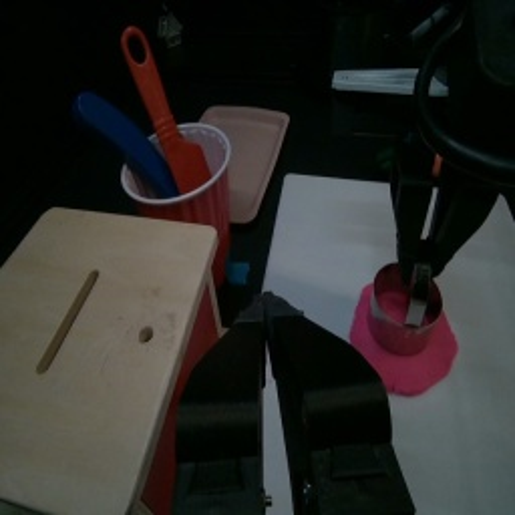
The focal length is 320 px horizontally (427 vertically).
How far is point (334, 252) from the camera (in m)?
0.337
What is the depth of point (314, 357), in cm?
8.7
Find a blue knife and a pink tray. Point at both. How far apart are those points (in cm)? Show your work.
Blue knife: at (111, 131), depth ≈ 25.7 cm
Pink tray: at (252, 151), depth ≈ 45.4 cm
Gap in the image plane ≈ 11.8 cm
Depth gap = 45.4 - 25.7 = 19.7 cm
Straight-line distance = √(gap in the image plane² + depth gap²) = √(11.8² + 19.7²) = 23.0 cm
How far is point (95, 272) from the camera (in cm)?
21.0
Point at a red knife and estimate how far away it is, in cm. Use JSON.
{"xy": [145, 83], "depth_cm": 27.5}
